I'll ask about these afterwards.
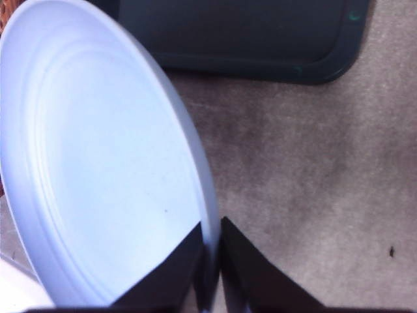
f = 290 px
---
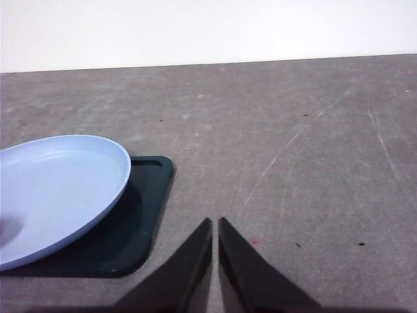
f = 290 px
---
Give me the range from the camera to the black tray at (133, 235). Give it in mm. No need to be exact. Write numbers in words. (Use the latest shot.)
Two hundred seventy millimetres

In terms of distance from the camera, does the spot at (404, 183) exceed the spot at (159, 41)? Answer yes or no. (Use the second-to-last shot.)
No

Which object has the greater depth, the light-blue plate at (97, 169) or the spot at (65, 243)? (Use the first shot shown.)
The spot at (65, 243)

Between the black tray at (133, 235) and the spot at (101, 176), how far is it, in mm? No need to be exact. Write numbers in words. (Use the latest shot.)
Ninety-eight millimetres

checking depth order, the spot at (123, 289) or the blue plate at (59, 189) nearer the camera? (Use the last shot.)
The spot at (123, 289)

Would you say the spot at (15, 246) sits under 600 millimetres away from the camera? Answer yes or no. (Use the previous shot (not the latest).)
Yes

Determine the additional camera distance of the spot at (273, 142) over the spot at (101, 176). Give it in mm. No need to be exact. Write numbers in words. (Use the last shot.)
Sixty-seven millimetres

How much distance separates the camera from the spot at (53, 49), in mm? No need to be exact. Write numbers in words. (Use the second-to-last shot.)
One hundred fifty-six millimetres

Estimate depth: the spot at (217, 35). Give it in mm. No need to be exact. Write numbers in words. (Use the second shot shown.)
Six hundred eighty millimetres

